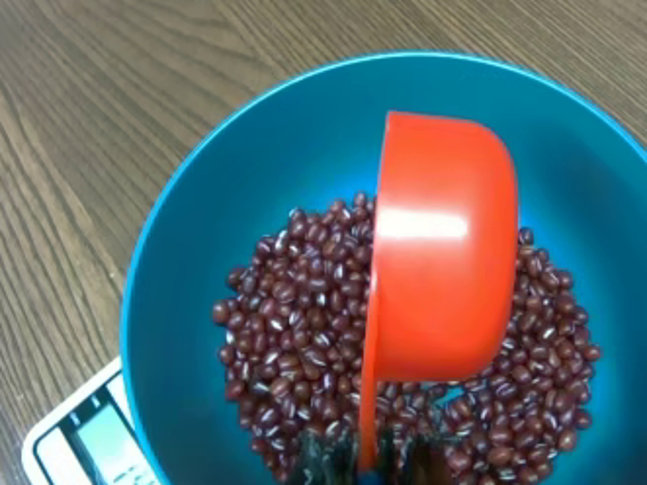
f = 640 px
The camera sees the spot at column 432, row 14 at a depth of 35.0cm.
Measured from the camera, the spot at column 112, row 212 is 32.6cm away.
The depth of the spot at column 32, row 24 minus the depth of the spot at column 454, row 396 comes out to 16.8cm.
